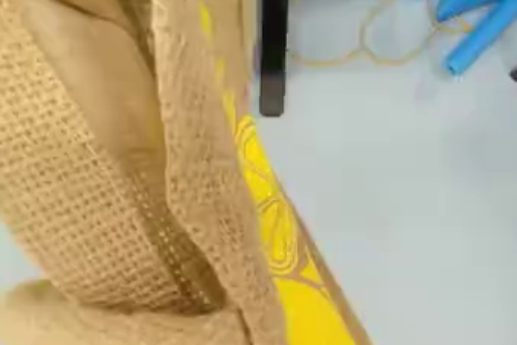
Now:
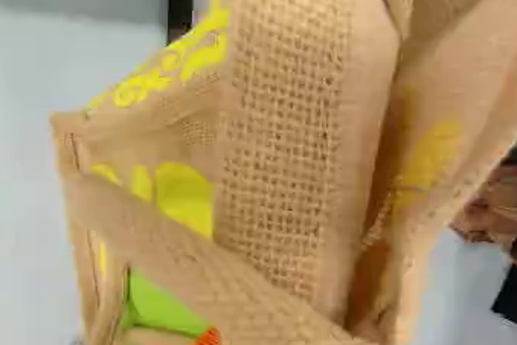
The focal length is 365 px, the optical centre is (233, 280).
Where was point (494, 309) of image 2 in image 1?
out of view
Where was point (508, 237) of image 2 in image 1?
out of view
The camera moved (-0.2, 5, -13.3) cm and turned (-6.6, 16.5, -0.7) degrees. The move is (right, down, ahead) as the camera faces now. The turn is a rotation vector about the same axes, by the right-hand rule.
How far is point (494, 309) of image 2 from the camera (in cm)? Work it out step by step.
Match in image 1: out of view, so can't triangulate
Estimated depth ≈ 150.0 cm
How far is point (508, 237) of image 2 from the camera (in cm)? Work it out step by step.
Match in image 1: out of view, so can't triangulate
Estimated depth ≈ 114.0 cm
